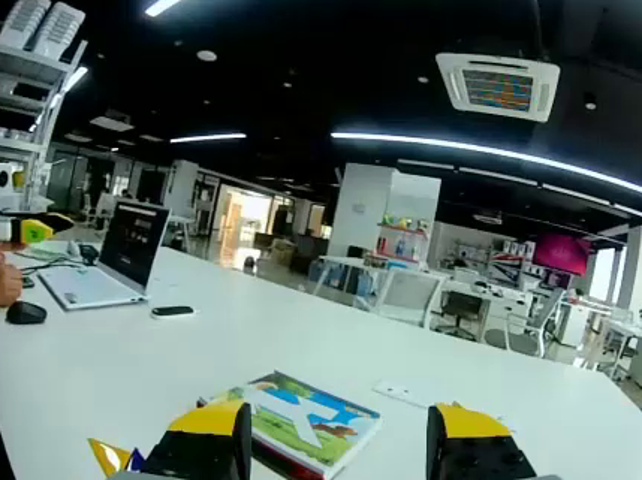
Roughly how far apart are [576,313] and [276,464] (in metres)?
5.742

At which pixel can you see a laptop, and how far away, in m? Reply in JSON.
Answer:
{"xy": [118, 263], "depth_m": 0.827}

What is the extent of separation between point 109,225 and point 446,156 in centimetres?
468.2

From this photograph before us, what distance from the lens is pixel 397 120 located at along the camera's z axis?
12.038ft

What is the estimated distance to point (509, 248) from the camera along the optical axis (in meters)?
4.841

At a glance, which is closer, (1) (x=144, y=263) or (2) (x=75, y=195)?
(1) (x=144, y=263)

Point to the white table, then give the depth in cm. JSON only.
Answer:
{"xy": [558, 422], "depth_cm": 42.7}

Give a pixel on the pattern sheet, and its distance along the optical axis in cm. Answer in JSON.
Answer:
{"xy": [301, 422], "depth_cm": 36.7}

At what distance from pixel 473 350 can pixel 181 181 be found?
541.8 cm

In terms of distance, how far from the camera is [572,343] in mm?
3868

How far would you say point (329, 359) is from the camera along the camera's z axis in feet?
2.192

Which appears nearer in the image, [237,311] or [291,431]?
[291,431]

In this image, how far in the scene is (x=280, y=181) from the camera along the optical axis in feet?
18.071

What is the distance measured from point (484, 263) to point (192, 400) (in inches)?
215.47

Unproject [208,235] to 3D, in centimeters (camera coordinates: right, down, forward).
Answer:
(-198.8, -9.7, 536.6)

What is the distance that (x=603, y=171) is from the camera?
2699 millimetres

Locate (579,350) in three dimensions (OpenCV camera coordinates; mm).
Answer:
(4049, 1675, 3493)

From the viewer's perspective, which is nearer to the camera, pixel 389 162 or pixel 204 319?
pixel 204 319

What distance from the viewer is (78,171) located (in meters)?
4.553

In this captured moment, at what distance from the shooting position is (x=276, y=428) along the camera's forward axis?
343mm
